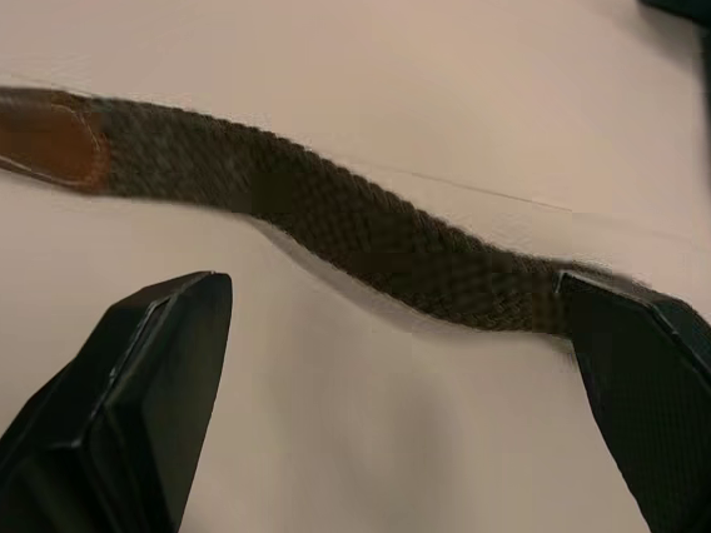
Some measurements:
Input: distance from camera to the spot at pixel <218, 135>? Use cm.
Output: It's about 13.9 centimetres away.
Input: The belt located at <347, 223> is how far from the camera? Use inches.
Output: Depth: 5.2 inches.
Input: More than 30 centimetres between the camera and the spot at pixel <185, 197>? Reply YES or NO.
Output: NO.
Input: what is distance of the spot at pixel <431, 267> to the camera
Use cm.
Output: Close to 13.1 centimetres.
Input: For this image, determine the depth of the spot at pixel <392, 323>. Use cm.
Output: Estimated at 13.9 centimetres.
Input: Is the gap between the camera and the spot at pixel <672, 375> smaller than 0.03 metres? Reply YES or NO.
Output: NO.
